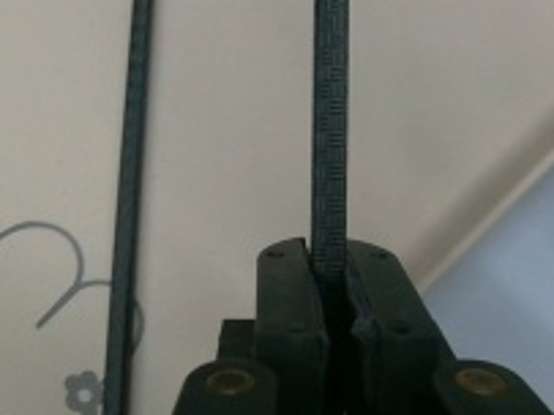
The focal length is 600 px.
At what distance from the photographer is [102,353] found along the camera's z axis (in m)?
0.152

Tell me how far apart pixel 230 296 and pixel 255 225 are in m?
0.019

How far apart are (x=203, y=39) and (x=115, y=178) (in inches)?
1.68

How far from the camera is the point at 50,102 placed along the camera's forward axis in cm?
15.7

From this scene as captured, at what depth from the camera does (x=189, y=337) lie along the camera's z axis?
0.498 ft

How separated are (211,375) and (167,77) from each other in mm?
102

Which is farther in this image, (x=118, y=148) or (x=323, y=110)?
(x=118, y=148)

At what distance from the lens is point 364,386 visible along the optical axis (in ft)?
0.249

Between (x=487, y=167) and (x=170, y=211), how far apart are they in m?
0.082

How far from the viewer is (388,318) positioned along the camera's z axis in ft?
0.259

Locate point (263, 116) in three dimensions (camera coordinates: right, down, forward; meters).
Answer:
(-0.004, -0.023, 0.155)

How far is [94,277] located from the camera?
0.503 feet

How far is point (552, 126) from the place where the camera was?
0.151 m

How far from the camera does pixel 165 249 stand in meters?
0.153

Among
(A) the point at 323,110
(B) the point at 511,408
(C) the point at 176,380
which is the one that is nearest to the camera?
(B) the point at 511,408

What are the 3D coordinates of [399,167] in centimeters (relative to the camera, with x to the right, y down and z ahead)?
(3.1, -1.0, 15.3)

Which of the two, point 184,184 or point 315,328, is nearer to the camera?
point 315,328

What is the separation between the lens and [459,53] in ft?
0.508

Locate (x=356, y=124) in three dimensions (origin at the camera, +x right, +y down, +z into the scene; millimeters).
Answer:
(20, -21, 154)

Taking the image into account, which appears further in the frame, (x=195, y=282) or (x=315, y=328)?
(x=195, y=282)

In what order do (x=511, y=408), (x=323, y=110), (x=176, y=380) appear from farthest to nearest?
(x=176, y=380) → (x=323, y=110) → (x=511, y=408)

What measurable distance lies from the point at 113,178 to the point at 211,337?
4.8cm
